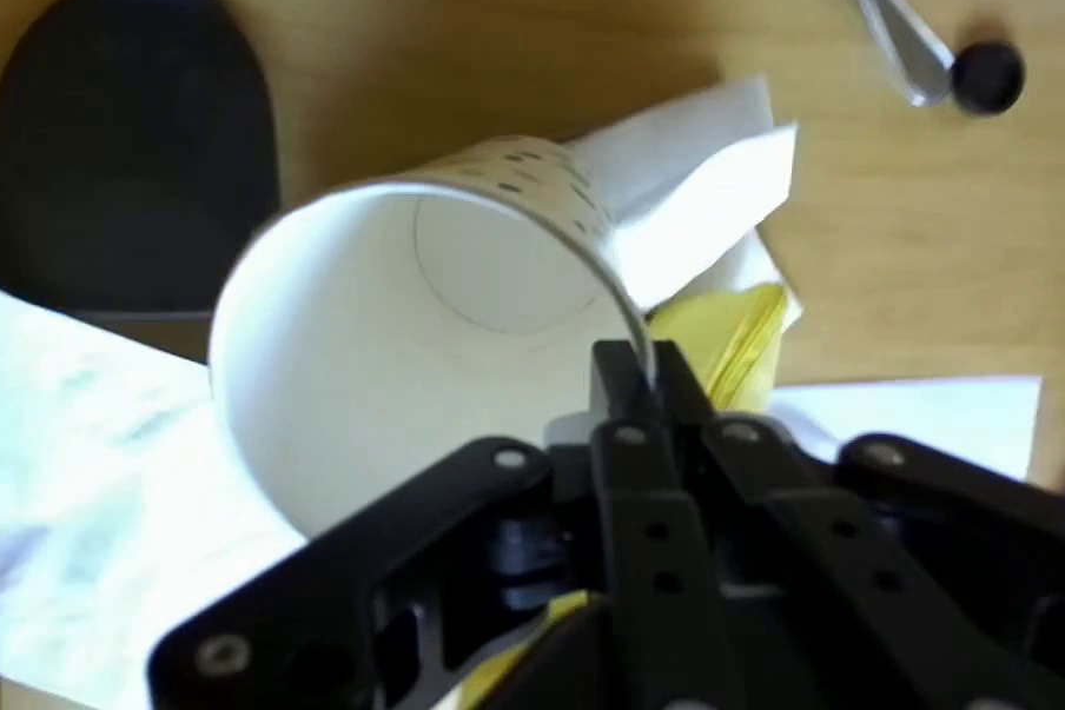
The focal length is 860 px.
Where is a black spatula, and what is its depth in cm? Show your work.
Location: (121, 193)
Edges: (22, 39), (277, 180)
Size in pixels = √((277 − 22)² + (180 − 39)²) = 291 px
Real size ≈ 9.2 cm
Depth = focal length × real size ÷ size in pixels = 860 × 9.2 ÷ 291 = 27.2 cm
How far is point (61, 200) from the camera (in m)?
0.260
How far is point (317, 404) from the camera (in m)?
0.189
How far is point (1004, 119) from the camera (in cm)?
36.9
